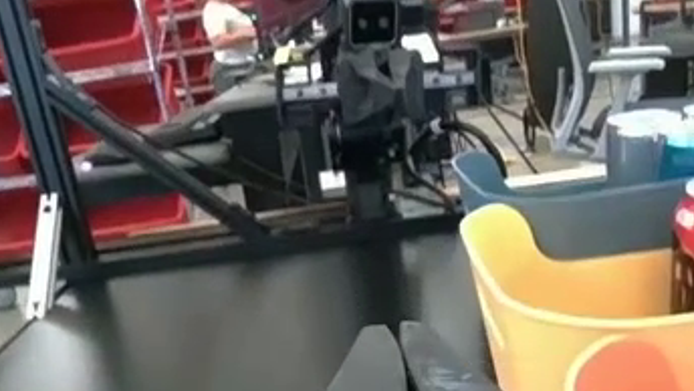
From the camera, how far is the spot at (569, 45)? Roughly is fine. approximately 276 cm
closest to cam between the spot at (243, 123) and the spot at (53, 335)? the spot at (53, 335)
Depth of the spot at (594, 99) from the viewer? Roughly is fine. approximately 277 cm
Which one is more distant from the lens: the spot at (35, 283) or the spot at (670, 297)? the spot at (35, 283)
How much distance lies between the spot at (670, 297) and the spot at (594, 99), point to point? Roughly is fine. approximately 255 cm
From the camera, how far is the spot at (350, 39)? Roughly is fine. approximately 59 cm
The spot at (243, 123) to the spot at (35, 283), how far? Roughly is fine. approximately 53 cm
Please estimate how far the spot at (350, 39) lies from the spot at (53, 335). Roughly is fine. approximately 40 cm
